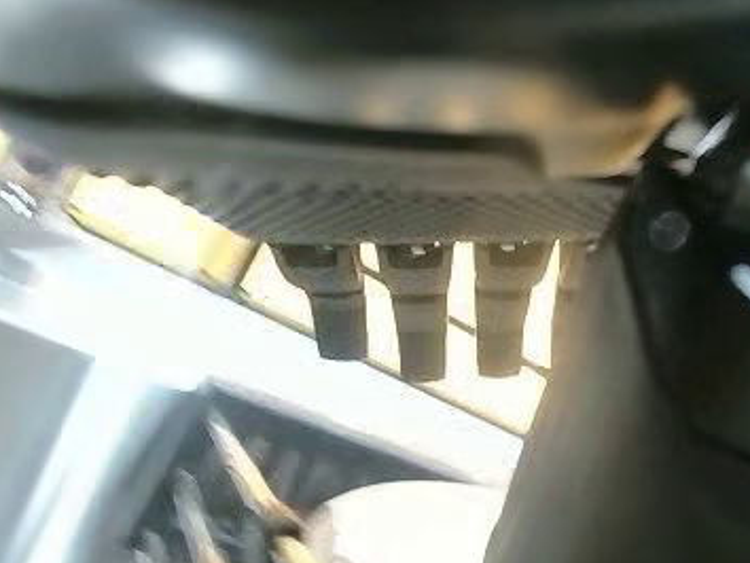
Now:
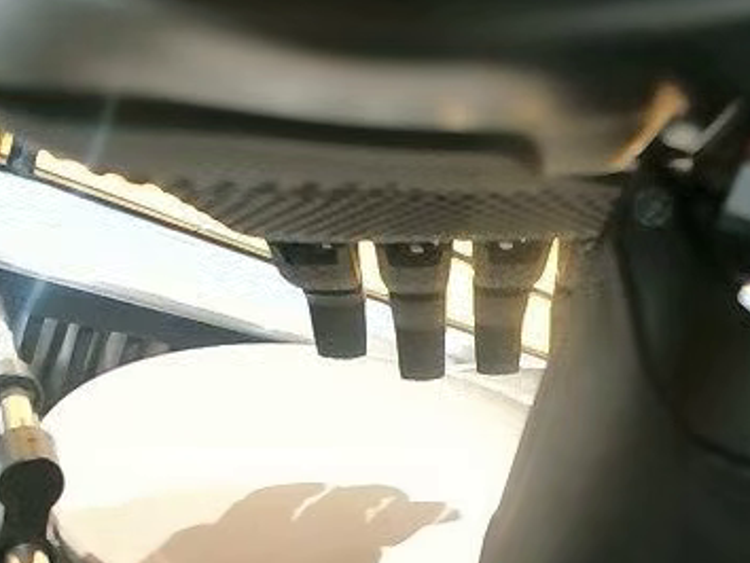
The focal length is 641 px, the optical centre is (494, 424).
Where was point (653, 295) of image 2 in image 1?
on the gripper
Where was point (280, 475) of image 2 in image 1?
out of view
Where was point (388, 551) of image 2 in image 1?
out of view
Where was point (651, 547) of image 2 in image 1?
on the gripper
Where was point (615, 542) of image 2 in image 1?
on the gripper
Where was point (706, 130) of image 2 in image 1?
on the gripper
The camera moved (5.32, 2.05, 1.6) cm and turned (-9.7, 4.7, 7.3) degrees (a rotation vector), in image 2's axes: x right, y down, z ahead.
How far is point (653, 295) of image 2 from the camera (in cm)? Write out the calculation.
In image 1: it moves with the camera, so can't triangulate
Depth ≈ 5.5 cm
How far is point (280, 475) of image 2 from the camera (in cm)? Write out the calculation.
In image 1: out of view, so can't triangulate
Depth ≈ 21.2 cm
